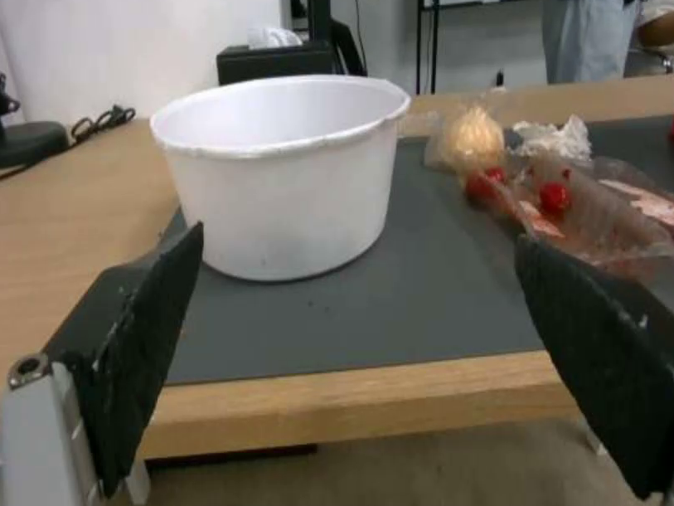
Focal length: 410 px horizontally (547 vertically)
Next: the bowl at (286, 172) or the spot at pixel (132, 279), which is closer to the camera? spot at pixel (132, 279)
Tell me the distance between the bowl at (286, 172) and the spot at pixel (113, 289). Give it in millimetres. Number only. 198
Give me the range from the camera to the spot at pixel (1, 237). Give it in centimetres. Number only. 43.4
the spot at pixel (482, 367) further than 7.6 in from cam yes
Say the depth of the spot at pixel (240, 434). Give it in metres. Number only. 0.255
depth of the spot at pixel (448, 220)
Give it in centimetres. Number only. 40.0
